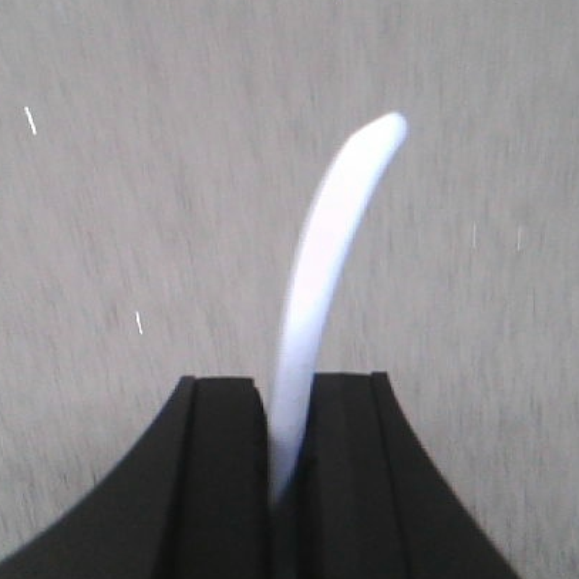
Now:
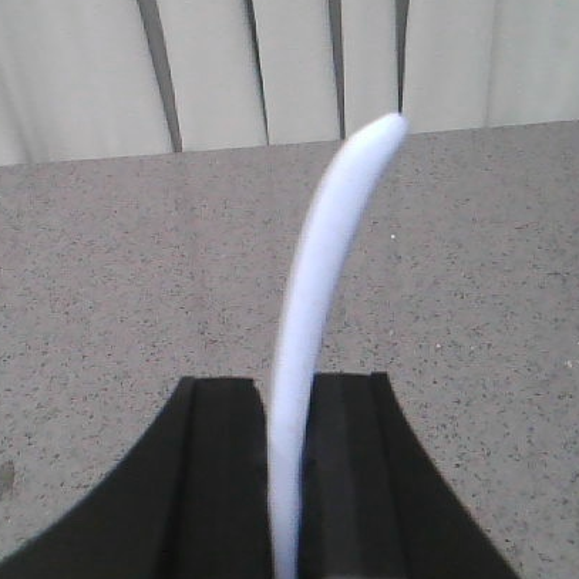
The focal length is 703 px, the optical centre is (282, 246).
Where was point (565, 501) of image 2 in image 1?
out of view
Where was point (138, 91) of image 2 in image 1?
out of view
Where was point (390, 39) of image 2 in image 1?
out of view
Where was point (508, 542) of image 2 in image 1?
[548, 526]
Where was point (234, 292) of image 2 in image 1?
[189, 161]
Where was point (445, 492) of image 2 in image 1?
on the gripper
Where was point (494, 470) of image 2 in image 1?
[531, 422]
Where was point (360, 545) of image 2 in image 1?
on the gripper
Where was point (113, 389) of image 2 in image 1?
[41, 316]
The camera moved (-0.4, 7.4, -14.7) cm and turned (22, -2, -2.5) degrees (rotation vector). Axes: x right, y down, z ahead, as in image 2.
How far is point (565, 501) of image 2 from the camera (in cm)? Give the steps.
Match in image 1: out of view, so can't triangulate
Depth by eye ~ 40.0 cm
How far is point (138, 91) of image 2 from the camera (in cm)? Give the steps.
Match in image 1: out of view, so can't triangulate
Depth by eye ~ 71.7 cm
